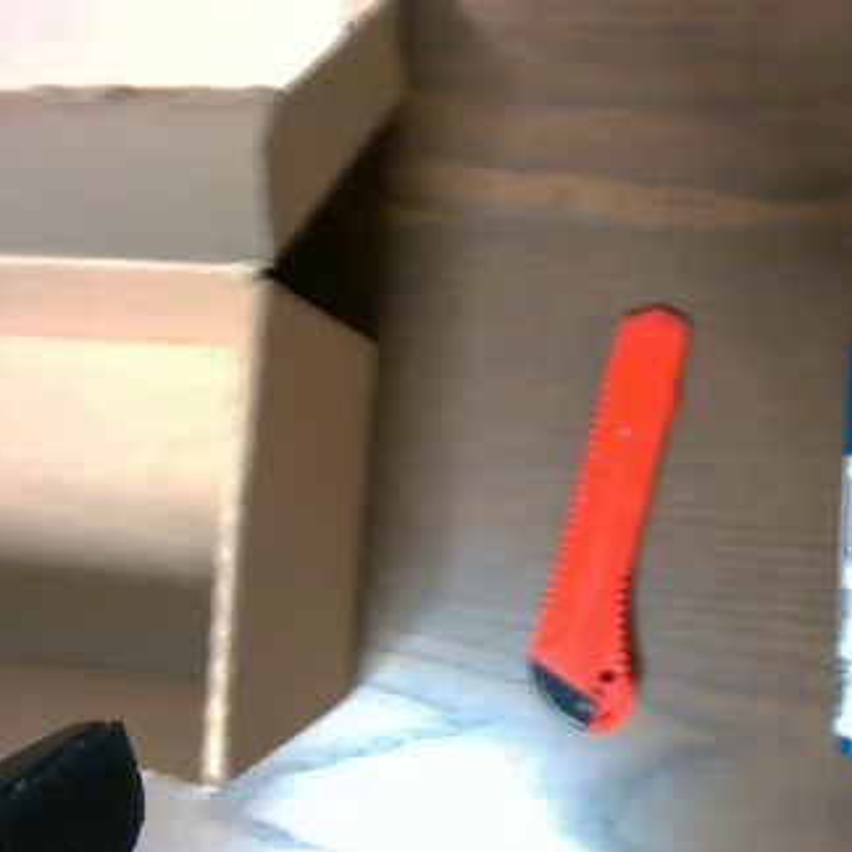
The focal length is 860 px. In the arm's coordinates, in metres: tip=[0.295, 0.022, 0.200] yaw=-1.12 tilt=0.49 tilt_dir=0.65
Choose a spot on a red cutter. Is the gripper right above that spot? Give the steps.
Red cutter: at (585, 648)
Going straight down, the gripper lands at: (604, 600)
Offset right in the picture: about -0.007 m
Offset up in the picture: about -0.016 m
Picture right, in the arm's axes = (cos(yaw), sin(yaw)) = (cos(-1.12), sin(-1.12)) = (0.436, -0.900)
Picture up, in the arm's axes = (-sin(yaw), cos(yaw)) = (0.900, 0.436)
Move = offset right * picture right + offset up * picture up = -0.007 * (0.436, -0.900) + (-0.016) * (0.900, 0.436) = (-0.017, -0.001) m
Goal = tip + move = (0.295, 0.022) + (-0.017, -0.001) = (0.278, 0.021) m
Distance to move = sqrt((-0.017)^2 + (-0.001)^2) = 0.017 m
Lined up (within 0.02 m)? 0.017 < 0.02, so yes
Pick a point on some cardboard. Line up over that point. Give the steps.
Cardboard: at (40, 411)
Going straight down, the gripper lands at: (604, 600)
Offset right in the picture: about -0.222 m
Offset up in the picture: about 0.070 m
Picture right, in the arm's axes = (cos(yaw), sin(yaw)) = (cos(-1.12), sin(-1.12)) = (0.436, -0.900)
Picture up, in the arm's axes = (-sin(yaw), cos(yaw)) = (0.900, 0.436)
Move = offset right * picture right + offset up * picture up = -0.222 * (0.436, -0.900) + 0.070 * (0.900, 0.436) = (-0.034, 0.230) m
Goal = tip + move = (0.295, 0.022) + (-0.034, 0.230) = (0.261, 0.252) m
Distance to move = sqrt((-0.034)^2 + 0.230^2) = 0.232 m
Lined up before moving (within 0.02 m)? 0.232 >= 0.02, so no
